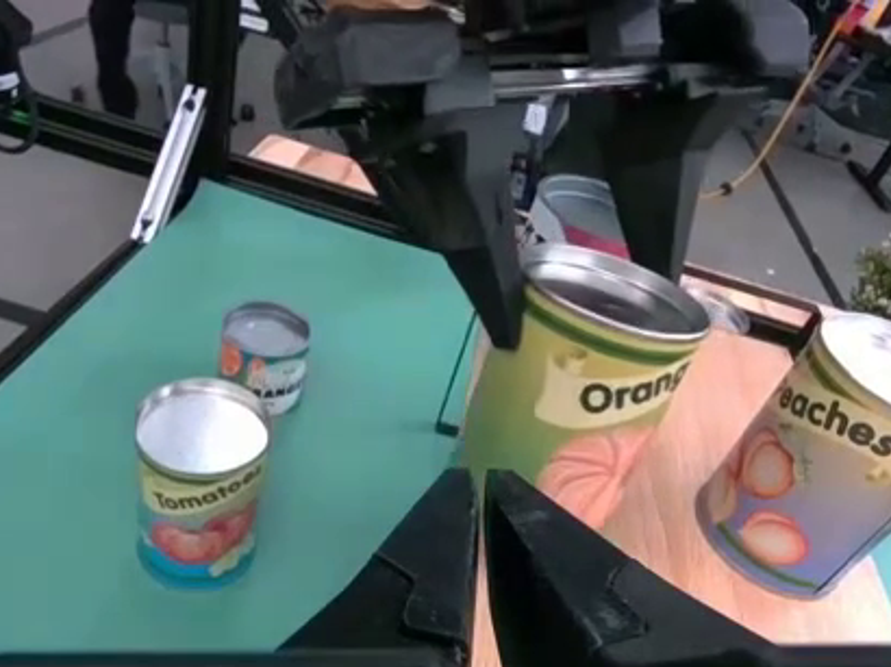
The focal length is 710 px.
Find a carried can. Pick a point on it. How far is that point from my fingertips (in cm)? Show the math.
Where the fingertips would meet: at (494, 508), depth ≈ 10.9 cm
Carried can: at (572, 394), depth ≈ 22.4 cm
Ahead = object depth − fingertip depth = 22.4 − 10.9 = 11.5 cm
Right of the fingertips ≈ 3.6 cm
Down from the fingertips ≈ -1.6 cm
Distance = √(ahead² + right² + down²) = √(11.5² + 3.6² + (-1.6)²) = 12.2 cm
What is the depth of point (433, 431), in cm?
52.7
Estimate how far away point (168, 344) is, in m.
0.531
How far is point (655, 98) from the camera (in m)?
0.251
